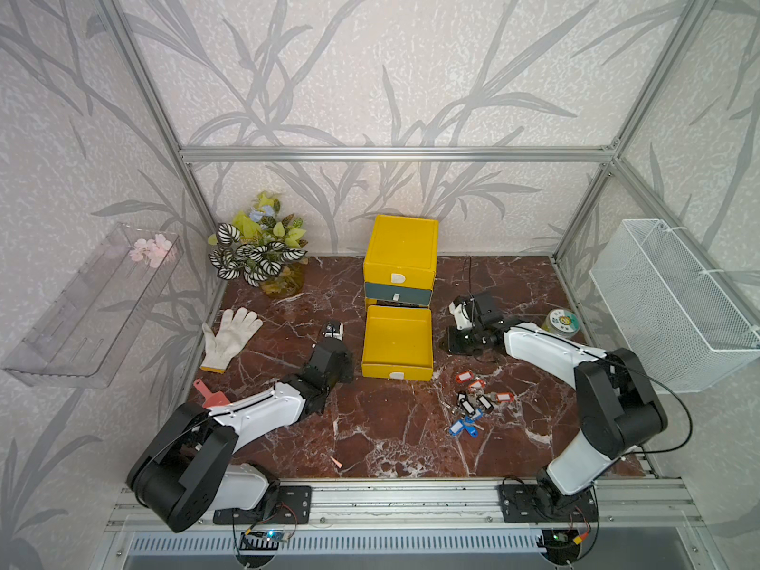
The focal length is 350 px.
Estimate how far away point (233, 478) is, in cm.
54.8
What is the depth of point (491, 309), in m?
0.755
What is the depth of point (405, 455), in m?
0.816
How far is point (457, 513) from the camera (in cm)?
73.9
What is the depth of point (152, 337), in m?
0.884
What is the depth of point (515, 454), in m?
0.818
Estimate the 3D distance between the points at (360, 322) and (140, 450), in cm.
62.5
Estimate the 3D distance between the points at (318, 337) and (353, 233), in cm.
39.0
